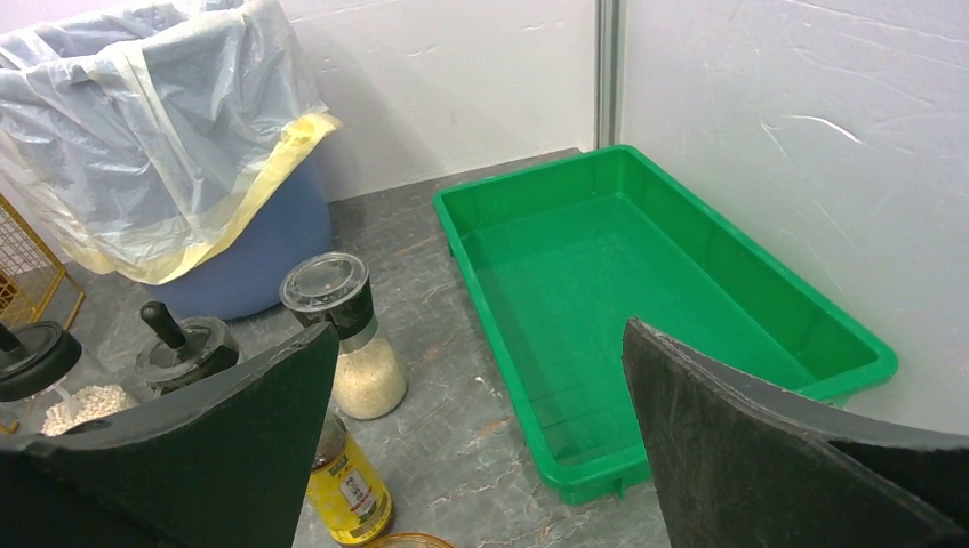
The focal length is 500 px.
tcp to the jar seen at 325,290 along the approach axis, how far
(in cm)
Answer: About 12.4 cm
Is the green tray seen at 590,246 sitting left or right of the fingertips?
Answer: Right
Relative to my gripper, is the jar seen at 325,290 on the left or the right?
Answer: Left
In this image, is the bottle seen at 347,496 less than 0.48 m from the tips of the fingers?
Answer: Yes
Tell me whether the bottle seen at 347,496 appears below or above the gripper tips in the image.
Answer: Below
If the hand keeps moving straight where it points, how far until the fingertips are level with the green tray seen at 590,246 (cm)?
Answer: About 28.8 cm
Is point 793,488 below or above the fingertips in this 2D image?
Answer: Below
